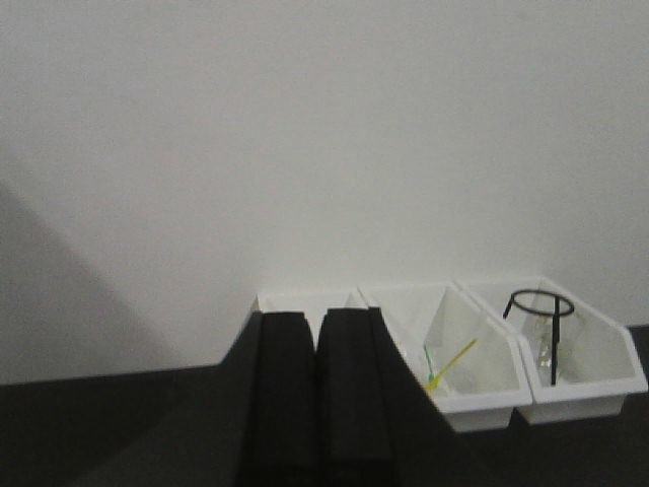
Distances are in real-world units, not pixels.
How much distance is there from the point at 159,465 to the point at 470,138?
0.750 meters

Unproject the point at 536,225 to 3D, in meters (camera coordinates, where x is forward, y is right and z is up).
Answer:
(0.815, 0.361, -0.005)

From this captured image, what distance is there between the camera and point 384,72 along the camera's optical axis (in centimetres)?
70.6

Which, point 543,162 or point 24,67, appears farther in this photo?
point 543,162

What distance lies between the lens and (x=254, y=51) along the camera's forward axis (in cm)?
66.9

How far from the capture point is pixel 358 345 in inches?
3.93

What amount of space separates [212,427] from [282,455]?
0.011 m

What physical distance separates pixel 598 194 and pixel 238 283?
59.5 cm

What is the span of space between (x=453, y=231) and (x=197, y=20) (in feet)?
1.588

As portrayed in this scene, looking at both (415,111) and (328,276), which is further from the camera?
(328,276)

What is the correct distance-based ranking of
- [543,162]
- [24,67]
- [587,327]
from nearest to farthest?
1. [24,67]
2. [587,327]
3. [543,162]

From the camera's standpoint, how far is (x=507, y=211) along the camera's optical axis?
2.620ft

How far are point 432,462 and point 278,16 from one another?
2.198 ft

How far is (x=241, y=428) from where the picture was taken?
7.4cm

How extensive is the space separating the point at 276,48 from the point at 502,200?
16.43 inches

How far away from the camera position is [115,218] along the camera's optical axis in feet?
2.285

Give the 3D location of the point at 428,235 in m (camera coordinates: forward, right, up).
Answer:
(0.788, 0.180, -0.021)

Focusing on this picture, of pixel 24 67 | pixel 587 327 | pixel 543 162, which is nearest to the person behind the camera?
pixel 24 67

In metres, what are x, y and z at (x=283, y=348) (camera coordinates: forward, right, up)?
(0.101, -0.006, -0.025)

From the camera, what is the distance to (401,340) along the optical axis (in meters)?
0.815

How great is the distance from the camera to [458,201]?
78.0 centimetres

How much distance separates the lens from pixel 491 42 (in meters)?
0.720

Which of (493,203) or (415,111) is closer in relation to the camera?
(415,111)
